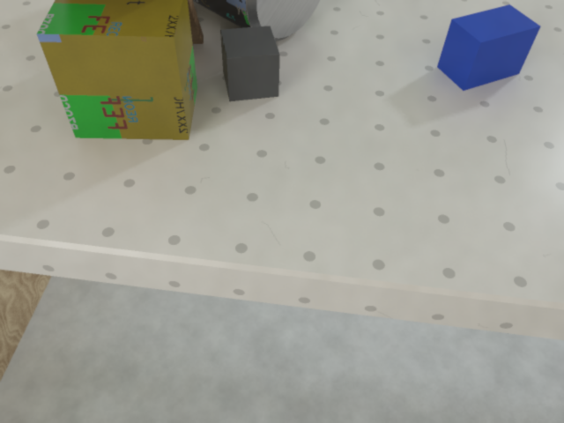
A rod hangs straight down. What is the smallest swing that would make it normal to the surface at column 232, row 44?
0°.
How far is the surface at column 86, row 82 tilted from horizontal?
90°.
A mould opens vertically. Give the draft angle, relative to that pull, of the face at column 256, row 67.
0°.
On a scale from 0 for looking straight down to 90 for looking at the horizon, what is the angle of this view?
40°.
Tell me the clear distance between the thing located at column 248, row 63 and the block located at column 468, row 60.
10.5 centimeters.
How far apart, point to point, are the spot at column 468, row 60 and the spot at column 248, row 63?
12.8 centimeters.
